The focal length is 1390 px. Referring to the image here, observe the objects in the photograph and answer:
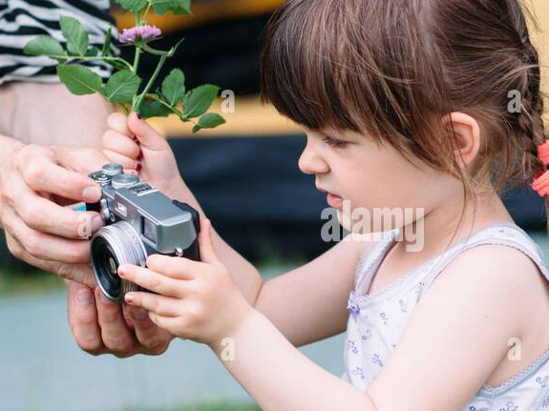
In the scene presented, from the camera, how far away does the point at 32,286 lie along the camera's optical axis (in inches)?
119

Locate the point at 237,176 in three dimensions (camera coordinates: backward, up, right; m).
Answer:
(-3.06, 0.06, -0.08)

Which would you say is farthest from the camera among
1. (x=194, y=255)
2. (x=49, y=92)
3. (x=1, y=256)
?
(x=1, y=256)

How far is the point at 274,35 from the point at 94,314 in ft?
1.05

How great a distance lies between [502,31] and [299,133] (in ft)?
5.97

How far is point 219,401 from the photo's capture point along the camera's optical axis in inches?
103

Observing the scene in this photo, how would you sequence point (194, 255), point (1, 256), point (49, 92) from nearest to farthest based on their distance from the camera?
point (194, 255)
point (49, 92)
point (1, 256)

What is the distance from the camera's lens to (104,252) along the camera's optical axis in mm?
1230

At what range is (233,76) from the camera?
351 cm

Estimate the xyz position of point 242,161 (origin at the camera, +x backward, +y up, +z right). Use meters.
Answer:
(-3.05, 0.10, -0.07)

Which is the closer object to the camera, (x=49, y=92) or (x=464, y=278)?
(x=464, y=278)

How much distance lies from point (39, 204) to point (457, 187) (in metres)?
0.39

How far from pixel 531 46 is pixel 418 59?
0.14m

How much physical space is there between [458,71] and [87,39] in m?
0.37

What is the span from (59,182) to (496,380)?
1.45ft

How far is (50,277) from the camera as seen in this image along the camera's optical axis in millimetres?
3012

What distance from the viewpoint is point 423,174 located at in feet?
4.14

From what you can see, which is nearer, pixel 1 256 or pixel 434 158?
pixel 434 158

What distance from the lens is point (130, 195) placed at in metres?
1.19

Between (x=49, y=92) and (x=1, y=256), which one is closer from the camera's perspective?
(x=49, y=92)

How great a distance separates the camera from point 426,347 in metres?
1.22

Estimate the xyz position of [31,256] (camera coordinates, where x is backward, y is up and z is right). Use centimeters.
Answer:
(-132, -5, -23)

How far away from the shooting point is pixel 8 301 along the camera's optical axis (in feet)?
9.62
